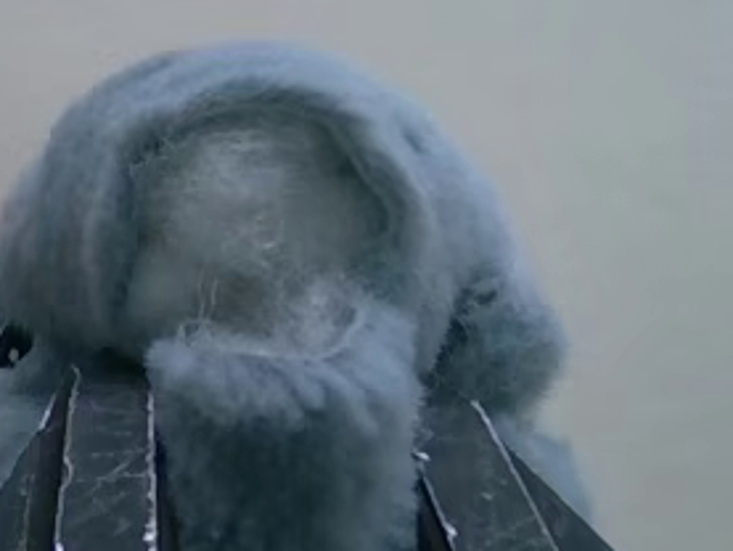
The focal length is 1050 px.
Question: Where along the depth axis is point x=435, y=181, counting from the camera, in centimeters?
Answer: 9.1

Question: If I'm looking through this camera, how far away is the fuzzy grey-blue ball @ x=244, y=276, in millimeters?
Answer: 81

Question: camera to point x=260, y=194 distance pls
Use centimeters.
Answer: 8.5

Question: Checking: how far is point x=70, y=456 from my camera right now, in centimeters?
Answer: 6.9

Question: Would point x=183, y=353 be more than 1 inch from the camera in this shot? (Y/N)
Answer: Y

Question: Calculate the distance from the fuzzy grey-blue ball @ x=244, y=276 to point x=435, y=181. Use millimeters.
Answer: 20

